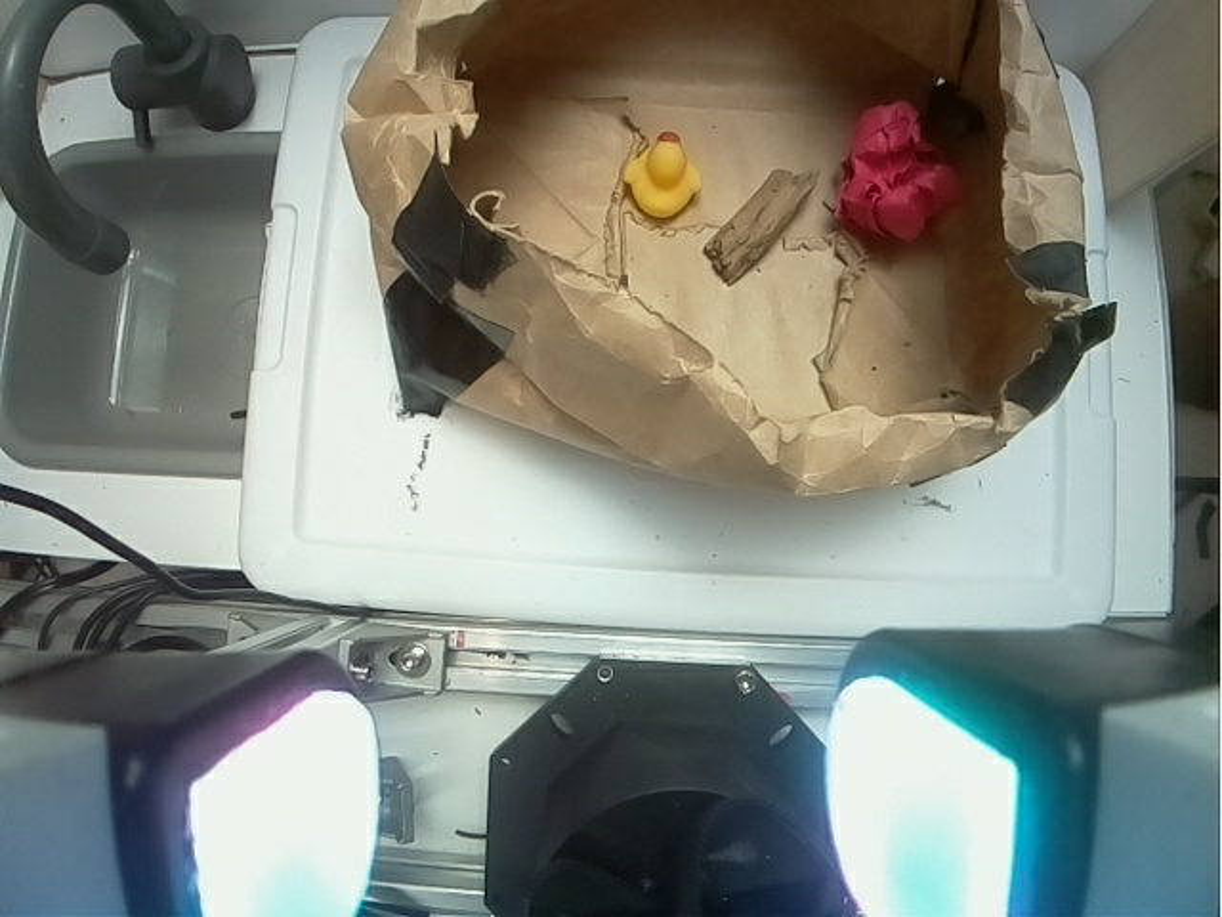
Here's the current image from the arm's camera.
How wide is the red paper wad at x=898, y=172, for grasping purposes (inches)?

I'd say 1.9 in.

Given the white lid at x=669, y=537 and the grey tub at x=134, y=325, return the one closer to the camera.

Looks like the white lid.

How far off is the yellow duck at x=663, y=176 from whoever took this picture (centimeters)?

Somewhere near 27.9 cm.

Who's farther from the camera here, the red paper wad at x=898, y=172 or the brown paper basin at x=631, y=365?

The red paper wad sits farther back.

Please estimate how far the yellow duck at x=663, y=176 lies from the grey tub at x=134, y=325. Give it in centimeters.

They're about 31.0 cm apart.

